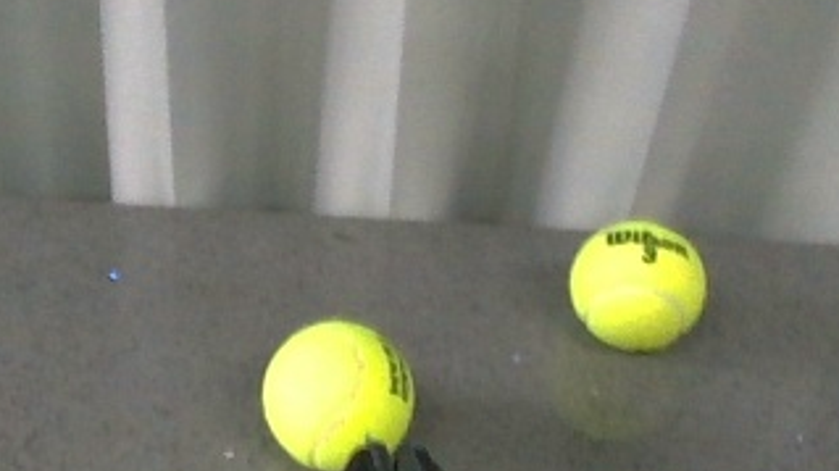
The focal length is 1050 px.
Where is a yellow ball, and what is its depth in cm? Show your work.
Position in the image: (340, 385)
Opposite edges: (269, 420), (405, 364)
Span in pixels = √((405 - 269)² + (420 - 364)²) = 147 px
Real span ≈ 6.4 cm
Distance from the camera = focal length × real span / span in pixels = 1050 × 6.4 / 147 = 45.7 cm
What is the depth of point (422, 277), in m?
0.624
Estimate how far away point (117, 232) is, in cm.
64.9
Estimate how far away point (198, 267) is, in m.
0.622
